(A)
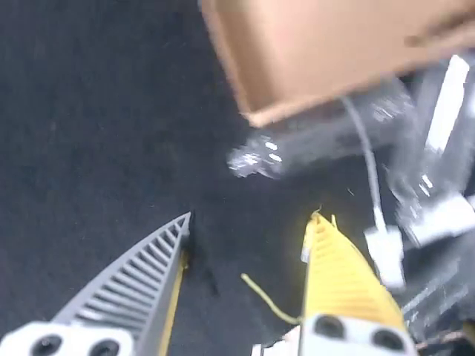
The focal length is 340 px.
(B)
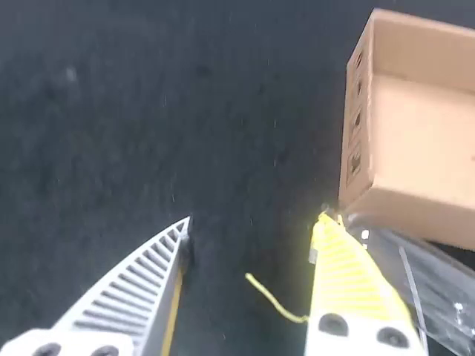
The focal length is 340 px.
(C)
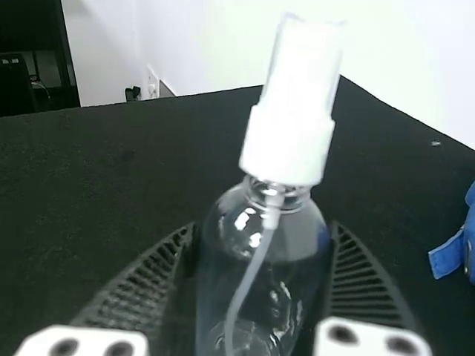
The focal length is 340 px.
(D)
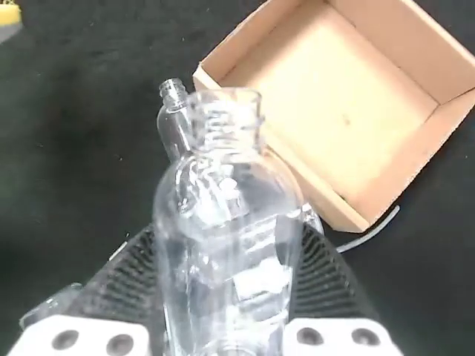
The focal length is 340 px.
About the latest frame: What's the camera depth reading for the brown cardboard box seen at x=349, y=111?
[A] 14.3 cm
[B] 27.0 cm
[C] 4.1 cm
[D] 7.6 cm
B
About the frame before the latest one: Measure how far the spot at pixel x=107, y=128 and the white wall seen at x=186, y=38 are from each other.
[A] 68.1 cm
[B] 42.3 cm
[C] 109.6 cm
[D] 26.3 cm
A
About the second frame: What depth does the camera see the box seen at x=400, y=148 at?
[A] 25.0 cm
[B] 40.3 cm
A
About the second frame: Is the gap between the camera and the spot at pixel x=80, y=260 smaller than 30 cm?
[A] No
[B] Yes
B
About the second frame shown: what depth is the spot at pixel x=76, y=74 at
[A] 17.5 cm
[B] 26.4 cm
B
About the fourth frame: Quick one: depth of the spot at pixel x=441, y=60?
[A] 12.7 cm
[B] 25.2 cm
B
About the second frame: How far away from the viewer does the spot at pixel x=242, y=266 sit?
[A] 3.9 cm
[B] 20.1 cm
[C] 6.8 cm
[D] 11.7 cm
B
